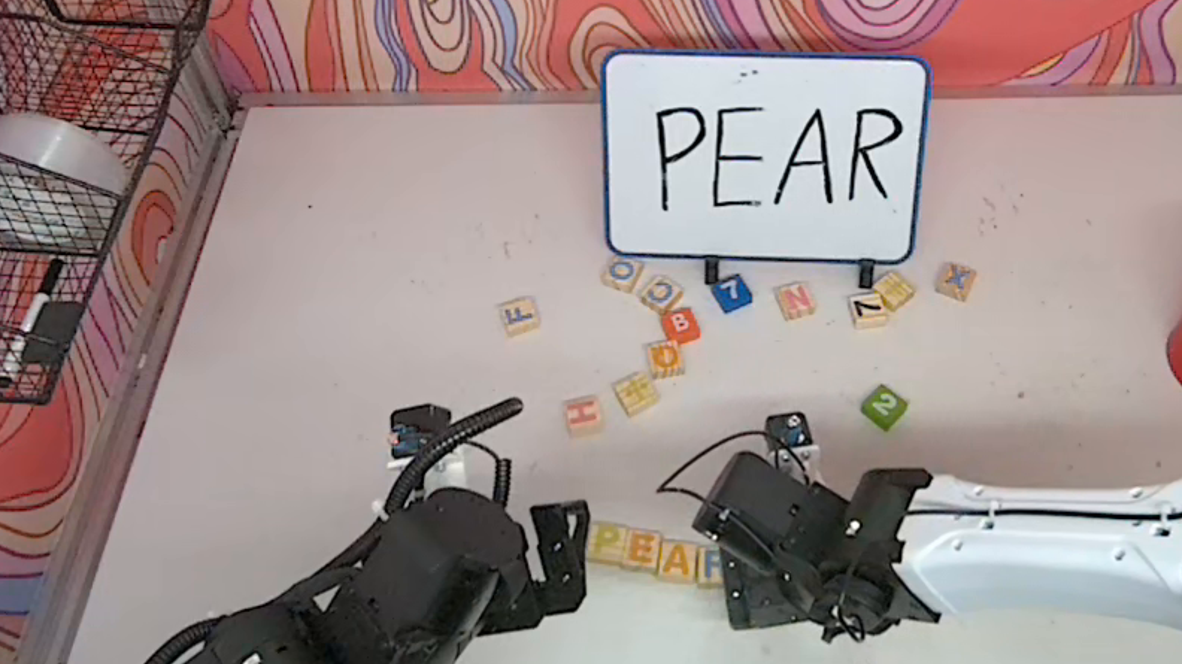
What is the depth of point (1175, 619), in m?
0.49
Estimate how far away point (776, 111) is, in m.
1.00
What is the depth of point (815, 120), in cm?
100.2
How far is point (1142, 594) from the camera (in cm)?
49.7
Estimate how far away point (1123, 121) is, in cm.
125.2
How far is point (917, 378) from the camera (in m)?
1.01
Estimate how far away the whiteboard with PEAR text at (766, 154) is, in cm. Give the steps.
Edges: (766, 48), (766, 261)
Physical span ≈ 20.6 cm
Apparent span = 261 - 48 = 213 px
Focal length ≈ 1090 px
Depth = focal length * physical span / apparent span = 1090 * 20.6 / 213 = 105.4 cm
